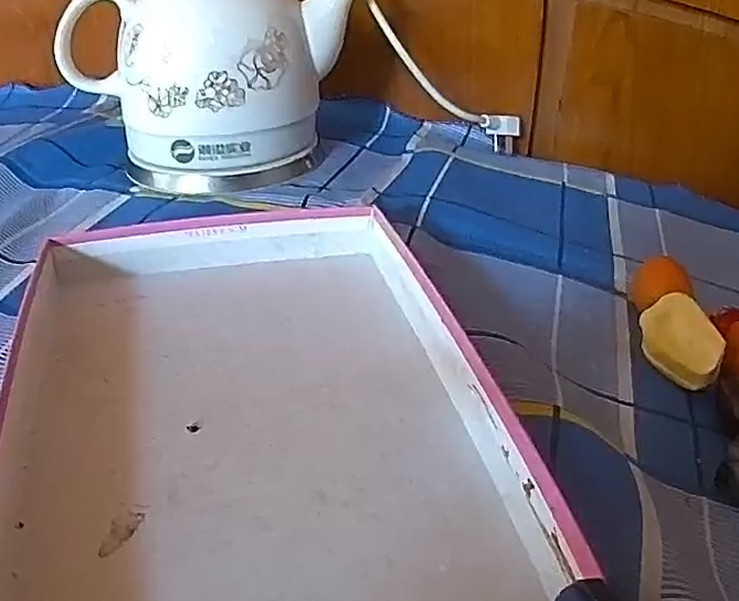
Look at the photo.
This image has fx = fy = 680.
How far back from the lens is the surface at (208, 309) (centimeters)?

~33.7 centimeters

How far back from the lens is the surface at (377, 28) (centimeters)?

~59.0 centimeters

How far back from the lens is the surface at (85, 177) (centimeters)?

~49.2 centimeters

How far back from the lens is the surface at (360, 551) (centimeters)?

~21.8 centimeters

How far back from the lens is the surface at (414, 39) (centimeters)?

~58.6 centimeters

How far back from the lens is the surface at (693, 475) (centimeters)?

~27.1 centimeters

